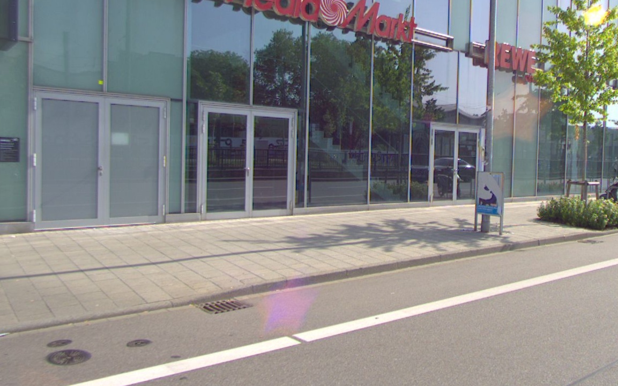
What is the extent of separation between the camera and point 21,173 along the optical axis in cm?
959

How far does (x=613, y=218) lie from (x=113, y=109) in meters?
11.8

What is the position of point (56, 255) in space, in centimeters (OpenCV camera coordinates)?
(-358, 85, 806)

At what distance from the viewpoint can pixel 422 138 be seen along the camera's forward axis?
45.2m

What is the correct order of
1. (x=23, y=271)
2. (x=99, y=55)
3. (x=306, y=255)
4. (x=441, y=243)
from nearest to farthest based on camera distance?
(x=23, y=271), (x=306, y=255), (x=441, y=243), (x=99, y=55)

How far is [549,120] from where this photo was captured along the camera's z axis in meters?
24.7

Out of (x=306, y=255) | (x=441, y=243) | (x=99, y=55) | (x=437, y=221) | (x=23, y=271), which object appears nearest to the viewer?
(x=23, y=271)

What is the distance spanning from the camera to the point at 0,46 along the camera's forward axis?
9229 millimetres

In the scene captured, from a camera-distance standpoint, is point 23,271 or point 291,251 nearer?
point 23,271

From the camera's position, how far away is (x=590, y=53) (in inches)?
514

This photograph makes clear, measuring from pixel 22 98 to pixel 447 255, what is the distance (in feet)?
25.1

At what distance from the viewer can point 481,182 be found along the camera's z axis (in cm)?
1106

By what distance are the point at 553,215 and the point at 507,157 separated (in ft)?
14.1

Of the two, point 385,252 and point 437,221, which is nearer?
point 385,252

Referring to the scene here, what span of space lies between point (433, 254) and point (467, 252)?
2.81 ft

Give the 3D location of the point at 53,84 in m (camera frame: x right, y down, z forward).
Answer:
(-4.43, -1.83, 9.74)

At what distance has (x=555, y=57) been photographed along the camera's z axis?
43.5 feet

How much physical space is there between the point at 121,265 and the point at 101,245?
127 centimetres

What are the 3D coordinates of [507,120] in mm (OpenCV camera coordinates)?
(6773, -2355, 17414)

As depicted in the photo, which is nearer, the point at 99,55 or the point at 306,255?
the point at 306,255

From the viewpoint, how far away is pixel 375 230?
10603mm

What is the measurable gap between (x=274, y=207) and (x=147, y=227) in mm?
4492

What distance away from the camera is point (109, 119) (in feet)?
33.7
